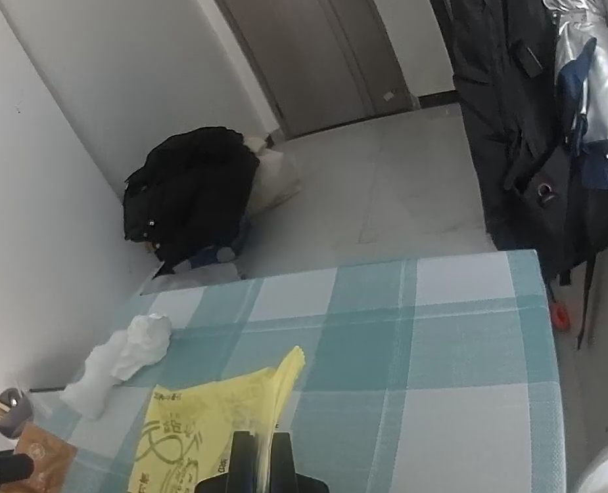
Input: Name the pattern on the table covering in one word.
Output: Checked
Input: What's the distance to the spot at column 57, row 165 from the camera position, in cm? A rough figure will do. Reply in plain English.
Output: Somewhere near 109 cm.
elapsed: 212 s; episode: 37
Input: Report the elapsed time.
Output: 212 s
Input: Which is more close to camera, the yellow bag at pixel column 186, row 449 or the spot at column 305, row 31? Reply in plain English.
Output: It looks like the yellow bag at pixel column 186, row 449 is nearer.
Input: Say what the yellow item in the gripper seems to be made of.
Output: It seems to be made of thin, flexible plastic.
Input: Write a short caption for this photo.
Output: Gripper holding a yellow packet over a table
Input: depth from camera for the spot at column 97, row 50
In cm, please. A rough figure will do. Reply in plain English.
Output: Somewhere near 133 cm.
